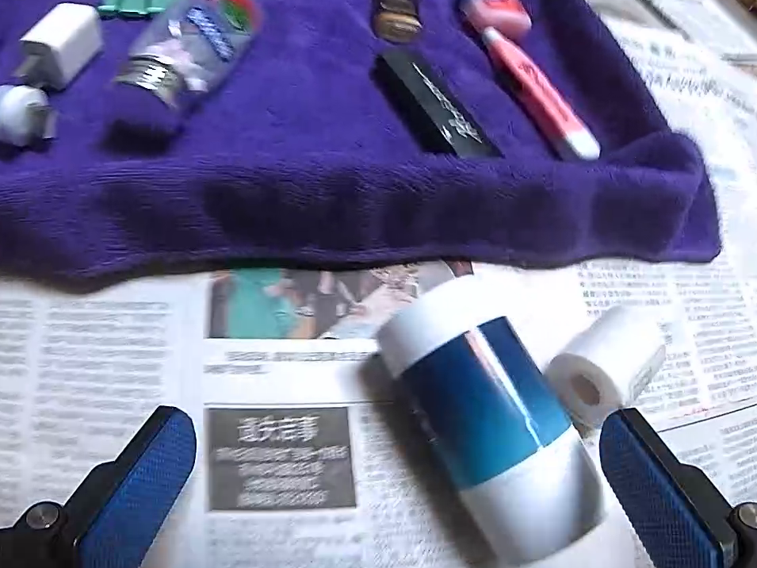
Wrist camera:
(1) If a printed copy of the photo were rotated by 180 degrees once, where would the white charger be, left or right?
Solution: Right.
(2) Sweeping the white charger farther from the blue-and-white canister: fingers go on which side of the white charger, right or left, in the camera view?
Solution: Right.
(3) Stretching a string straight from the camera to each, which of the blue-and-white canister or the pink tube needs less string?
Solution: The blue-and-white canister.
(4) If a banner gradually covered the image from the bottom up, which of the pink tube or the blue-and-white canister would be hidden first?
Solution: The blue-and-white canister.
